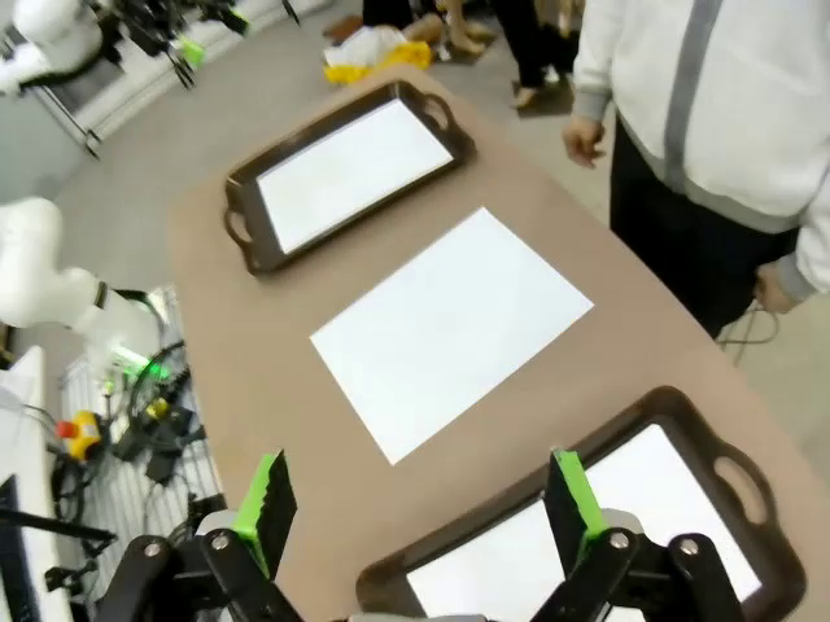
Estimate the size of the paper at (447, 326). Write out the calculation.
Actual span ~ 29.3 cm
Opposite edges: (351, 402), (538, 256)
Span in the image = sqrt((538 - 351)**2 + (402 - 256)**2) = 237 px
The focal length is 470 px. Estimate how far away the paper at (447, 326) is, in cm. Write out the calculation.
Depth = focal length * actual span / span in the image = 470 * 29.3 / 237 = 58.1 cm
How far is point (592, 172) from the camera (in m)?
1.748
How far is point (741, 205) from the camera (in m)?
0.481
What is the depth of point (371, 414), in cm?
53.5
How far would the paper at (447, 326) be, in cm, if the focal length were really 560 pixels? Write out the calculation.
Depth = focal length * actual span / span in the image = 560 * 29.3 / 237 = 69.2 cm
